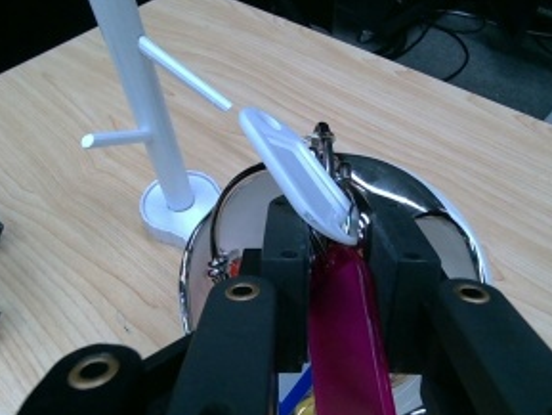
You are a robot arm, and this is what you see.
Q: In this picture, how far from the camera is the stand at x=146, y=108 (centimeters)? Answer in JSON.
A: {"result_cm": 23.3}
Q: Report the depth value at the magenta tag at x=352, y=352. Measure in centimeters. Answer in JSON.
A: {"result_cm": 8.1}
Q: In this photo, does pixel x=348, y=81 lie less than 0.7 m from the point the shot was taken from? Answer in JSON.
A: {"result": true}
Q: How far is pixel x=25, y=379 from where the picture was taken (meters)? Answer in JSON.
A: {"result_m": 0.246}
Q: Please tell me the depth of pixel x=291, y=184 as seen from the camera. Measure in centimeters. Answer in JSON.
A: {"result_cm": 9.5}
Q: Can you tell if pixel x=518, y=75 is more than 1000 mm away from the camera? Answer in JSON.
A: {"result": true}
